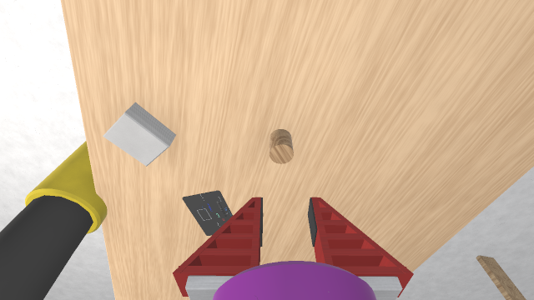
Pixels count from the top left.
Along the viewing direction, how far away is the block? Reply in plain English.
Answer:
Roughly 24.8 cm.
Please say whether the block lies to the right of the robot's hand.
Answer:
No.
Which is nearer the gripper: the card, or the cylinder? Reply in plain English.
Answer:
The cylinder is the closer one.
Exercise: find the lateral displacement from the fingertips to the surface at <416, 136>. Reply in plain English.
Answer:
15.2 cm right to line up with the surface at <416, 136>.
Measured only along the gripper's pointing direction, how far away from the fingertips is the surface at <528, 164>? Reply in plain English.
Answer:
Looks like 12.8 cm.
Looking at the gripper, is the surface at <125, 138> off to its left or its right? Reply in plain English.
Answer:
Pretty sure it's left.
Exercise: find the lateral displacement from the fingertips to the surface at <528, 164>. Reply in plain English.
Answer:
Just about 29.8 cm right.
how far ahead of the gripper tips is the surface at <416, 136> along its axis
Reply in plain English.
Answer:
12.9 cm.
